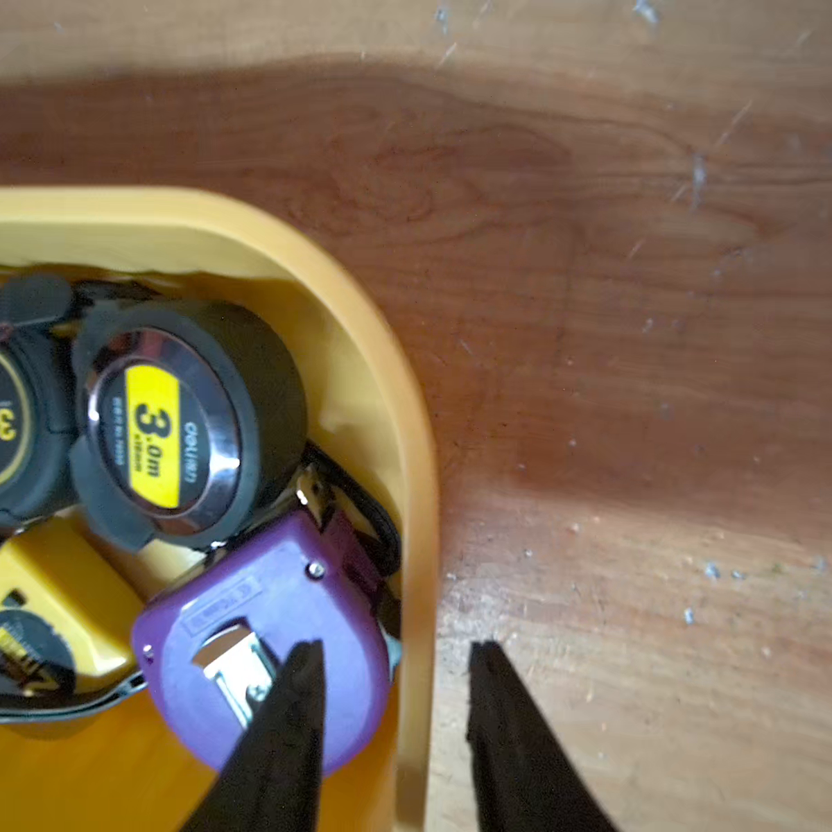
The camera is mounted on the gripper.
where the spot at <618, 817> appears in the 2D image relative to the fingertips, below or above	below
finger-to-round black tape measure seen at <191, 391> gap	75 millimeters
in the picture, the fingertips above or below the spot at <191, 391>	below
